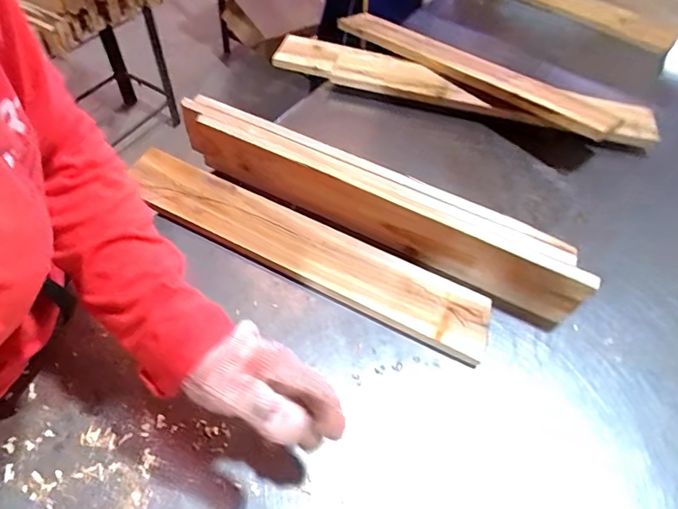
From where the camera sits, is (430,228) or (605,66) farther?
(605,66)

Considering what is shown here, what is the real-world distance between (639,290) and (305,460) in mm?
443

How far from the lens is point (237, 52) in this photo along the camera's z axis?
200.5 cm

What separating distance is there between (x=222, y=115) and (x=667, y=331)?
23.17 inches

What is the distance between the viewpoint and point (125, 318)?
0.337 meters

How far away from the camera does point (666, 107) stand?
761 millimetres

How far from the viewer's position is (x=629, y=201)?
655mm

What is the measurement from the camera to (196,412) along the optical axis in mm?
447

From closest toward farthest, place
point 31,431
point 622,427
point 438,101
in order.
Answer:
point 31,431 < point 622,427 < point 438,101

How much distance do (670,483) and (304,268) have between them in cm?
40.7

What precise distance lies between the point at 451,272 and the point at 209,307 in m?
0.315

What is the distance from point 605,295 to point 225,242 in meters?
0.451

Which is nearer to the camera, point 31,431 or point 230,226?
point 31,431

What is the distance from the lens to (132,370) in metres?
0.473

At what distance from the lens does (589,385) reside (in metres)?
0.498

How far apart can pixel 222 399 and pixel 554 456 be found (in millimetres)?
338

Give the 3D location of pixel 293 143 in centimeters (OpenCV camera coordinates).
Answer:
(-5.8, -13.8, 57.5)

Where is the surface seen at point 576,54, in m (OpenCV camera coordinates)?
(0.427, -0.360, 0.864)

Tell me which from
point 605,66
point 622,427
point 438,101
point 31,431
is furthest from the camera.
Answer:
point 605,66

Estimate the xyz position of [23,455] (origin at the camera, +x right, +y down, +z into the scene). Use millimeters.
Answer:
(-291, 185, 411)

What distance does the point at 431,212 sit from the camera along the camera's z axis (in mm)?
520

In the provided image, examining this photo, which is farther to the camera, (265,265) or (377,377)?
(265,265)

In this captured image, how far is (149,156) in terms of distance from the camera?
0.622 meters
